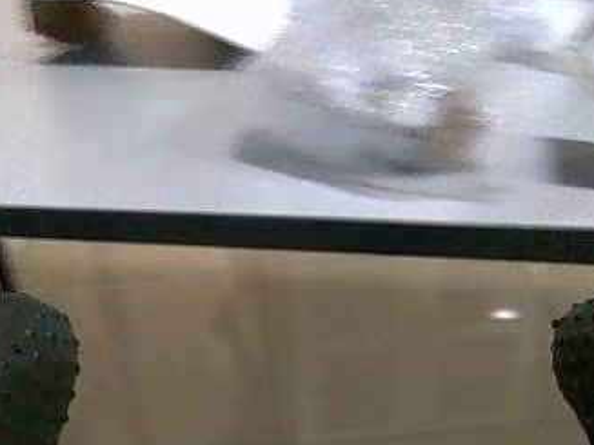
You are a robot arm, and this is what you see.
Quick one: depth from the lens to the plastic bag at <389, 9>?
I'd estimate 31.4 centimetres.

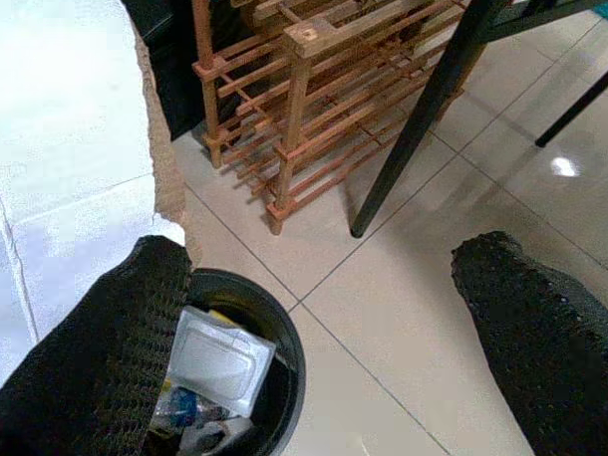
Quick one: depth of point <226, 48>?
I'd estimate 60.8 centimetres.

